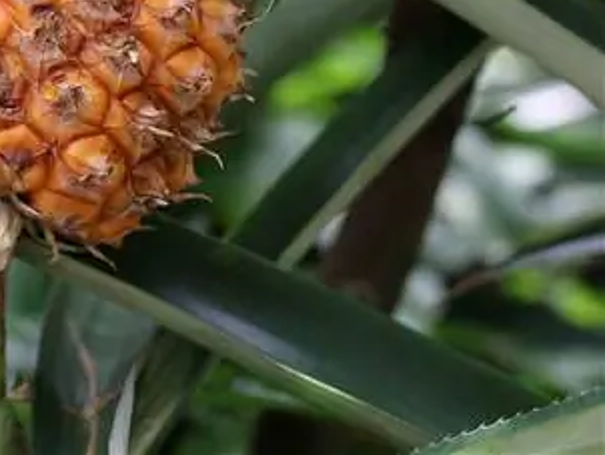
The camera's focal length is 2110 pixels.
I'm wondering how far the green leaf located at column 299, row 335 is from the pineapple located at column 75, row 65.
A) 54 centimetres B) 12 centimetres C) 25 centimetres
B)
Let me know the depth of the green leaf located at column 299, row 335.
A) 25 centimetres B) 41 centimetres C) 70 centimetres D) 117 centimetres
C)
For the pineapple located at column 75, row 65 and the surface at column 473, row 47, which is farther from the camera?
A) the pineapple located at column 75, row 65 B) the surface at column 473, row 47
B)
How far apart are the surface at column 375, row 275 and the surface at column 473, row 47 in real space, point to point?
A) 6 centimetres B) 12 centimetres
B)
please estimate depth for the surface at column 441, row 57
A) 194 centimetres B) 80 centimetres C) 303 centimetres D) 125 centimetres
B)
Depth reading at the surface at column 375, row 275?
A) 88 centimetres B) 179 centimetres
A)
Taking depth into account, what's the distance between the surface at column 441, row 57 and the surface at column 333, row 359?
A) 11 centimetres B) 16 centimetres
B)
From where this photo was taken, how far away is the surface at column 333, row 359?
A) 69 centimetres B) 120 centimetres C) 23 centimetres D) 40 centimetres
A)
